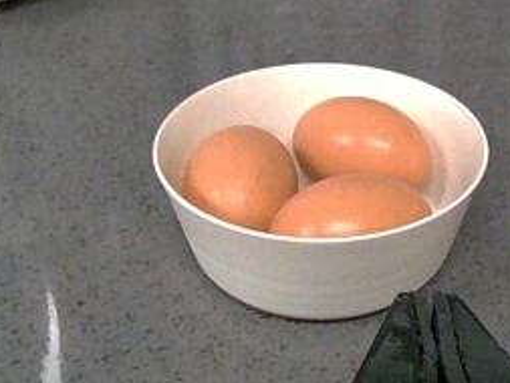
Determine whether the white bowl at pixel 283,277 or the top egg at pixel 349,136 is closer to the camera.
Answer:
Pretty sure it's the white bowl.
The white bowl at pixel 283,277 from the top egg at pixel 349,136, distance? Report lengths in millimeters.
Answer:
~72mm
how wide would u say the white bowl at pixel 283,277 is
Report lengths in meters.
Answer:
Looks like 0.107m.
